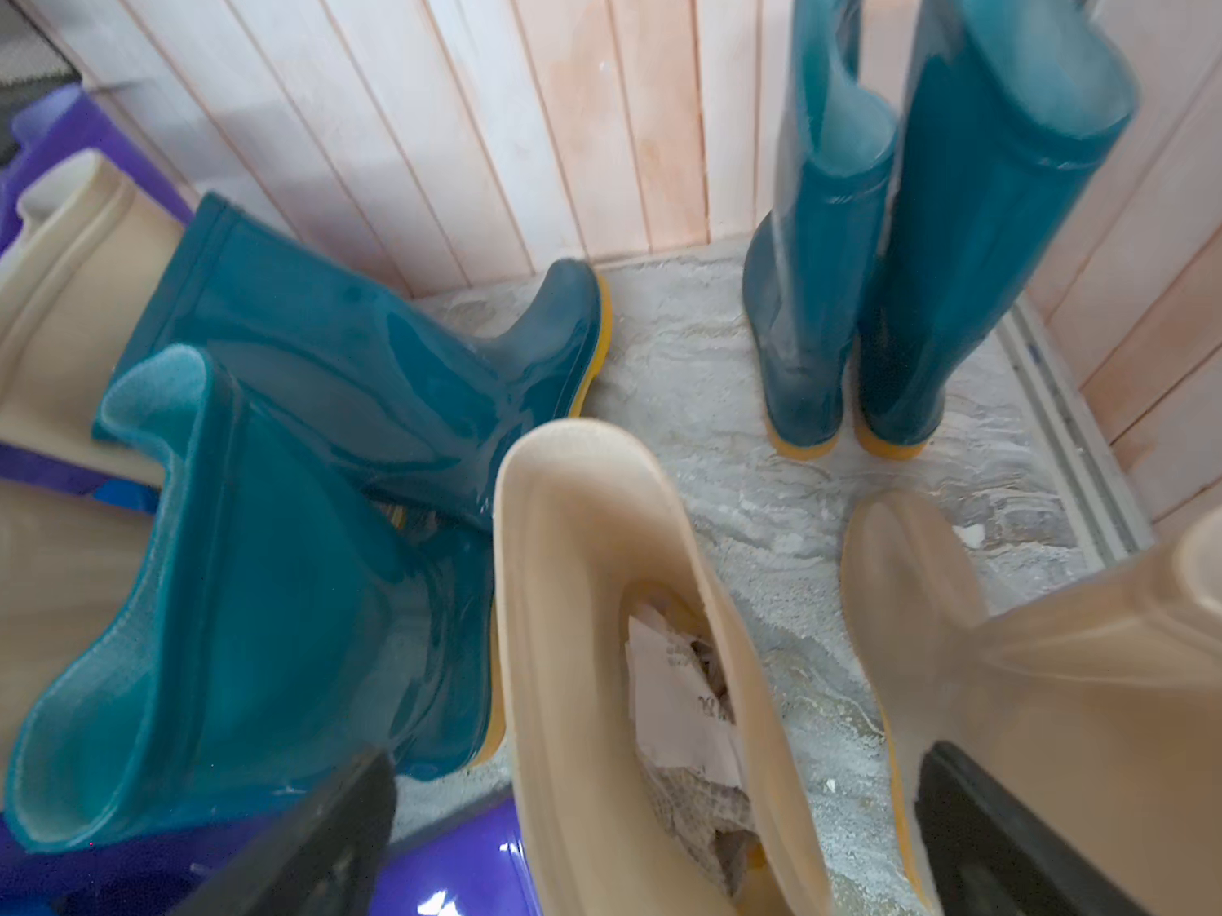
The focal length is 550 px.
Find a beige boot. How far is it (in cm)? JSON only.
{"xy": [13, 381], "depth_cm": 26.0}
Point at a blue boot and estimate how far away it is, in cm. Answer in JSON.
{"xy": [409, 401], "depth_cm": 36.8}
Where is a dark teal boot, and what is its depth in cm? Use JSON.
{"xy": [1019, 81], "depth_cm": 21.3}
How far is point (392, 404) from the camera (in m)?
0.36
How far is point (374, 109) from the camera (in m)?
0.48
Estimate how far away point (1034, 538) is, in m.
0.40
